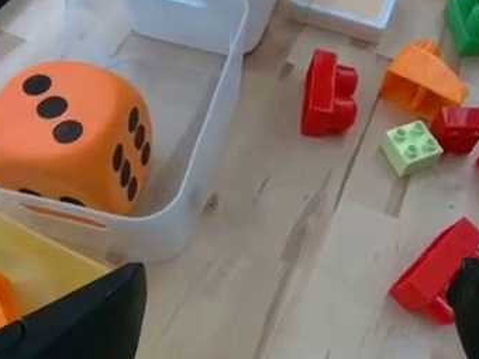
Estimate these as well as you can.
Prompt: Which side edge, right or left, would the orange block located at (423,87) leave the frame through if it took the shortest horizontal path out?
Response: right

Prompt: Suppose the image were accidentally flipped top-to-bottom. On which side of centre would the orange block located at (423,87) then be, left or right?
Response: right

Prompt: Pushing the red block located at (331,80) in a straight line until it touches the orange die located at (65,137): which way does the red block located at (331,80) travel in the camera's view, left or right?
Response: left

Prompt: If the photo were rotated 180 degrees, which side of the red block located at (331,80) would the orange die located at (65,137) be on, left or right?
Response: right

